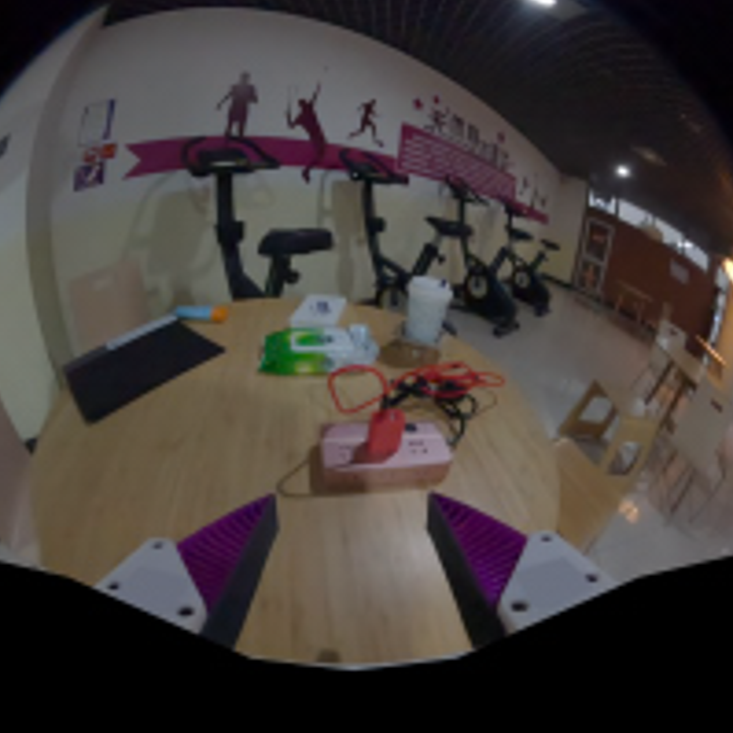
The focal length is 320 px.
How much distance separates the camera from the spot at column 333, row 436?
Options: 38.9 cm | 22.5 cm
38.9 cm
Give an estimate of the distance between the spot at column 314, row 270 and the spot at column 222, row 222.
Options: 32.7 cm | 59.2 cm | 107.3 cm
107.3 cm
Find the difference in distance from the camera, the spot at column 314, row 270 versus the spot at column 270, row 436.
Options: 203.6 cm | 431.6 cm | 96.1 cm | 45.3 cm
203.6 cm
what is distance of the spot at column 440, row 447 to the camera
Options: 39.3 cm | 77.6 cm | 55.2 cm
39.3 cm
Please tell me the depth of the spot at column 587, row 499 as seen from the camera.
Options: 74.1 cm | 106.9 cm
74.1 cm
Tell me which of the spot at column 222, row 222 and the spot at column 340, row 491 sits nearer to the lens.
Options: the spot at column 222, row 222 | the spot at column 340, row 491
the spot at column 340, row 491
